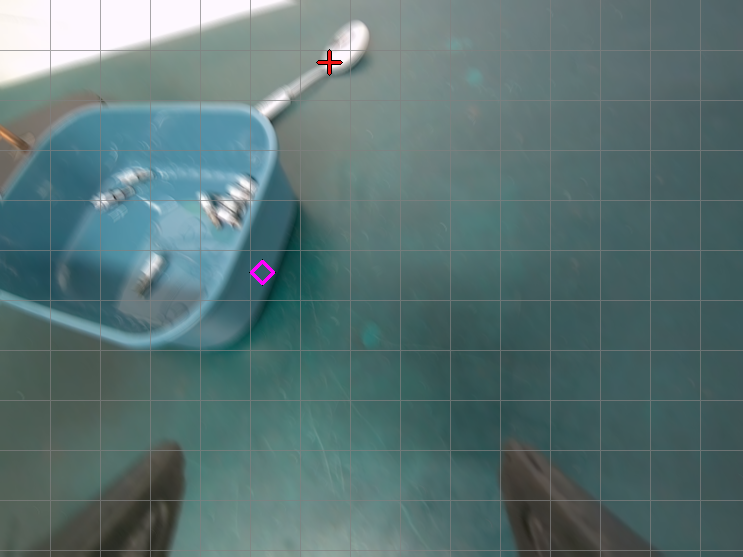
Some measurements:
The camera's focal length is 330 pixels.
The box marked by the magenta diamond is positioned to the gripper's left.
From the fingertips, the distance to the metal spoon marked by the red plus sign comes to 13.5 inches.
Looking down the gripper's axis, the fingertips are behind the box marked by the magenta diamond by 5.7 inches.
